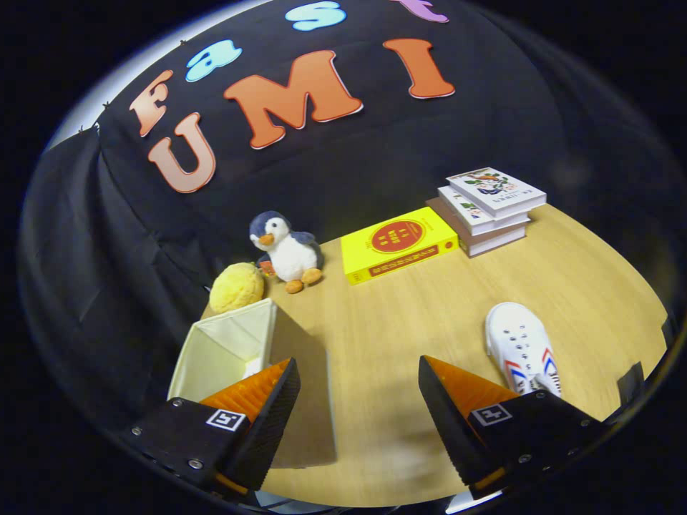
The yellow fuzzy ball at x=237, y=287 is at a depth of 55.9 centimeters.
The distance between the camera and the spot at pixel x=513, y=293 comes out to 33.6 centimeters.
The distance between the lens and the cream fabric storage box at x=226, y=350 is 40.1 centimeters.
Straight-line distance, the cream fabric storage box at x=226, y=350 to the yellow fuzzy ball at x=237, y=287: 20.5 centimeters.
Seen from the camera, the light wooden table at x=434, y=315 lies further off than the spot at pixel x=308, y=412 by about 14.5 centimeters.
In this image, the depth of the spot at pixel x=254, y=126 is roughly 60.9 centimeters.
